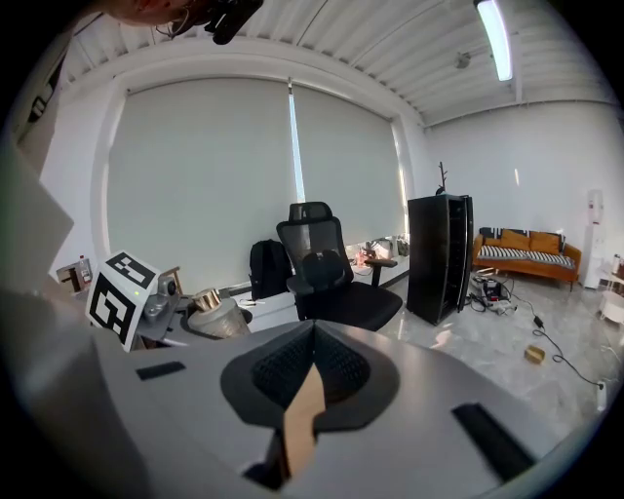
Prompt: Roughly how much farther back than the point at column 210, row 308 is the point at column 272, row 151?
[A] 79.3 inches [B] 42.6 inches
Response: B

Prompt: What distance is the container at column 216, row 317 from the camera at?
[A] 2.8 inches [B] 5.5 inches [C] 11.1 inches
Response: B

Prompt: Where along the depth axis is the point at column 201, row 250, counting from the camera?
[A] 21.0 inches [B] 10.6 inches [C] 41.8 inches [D] 5.3 inches
Response: C

Prompt: distance camera the point at column 294, row 257
[A] 28.2 inches [B] 42.2 inches
Response: B

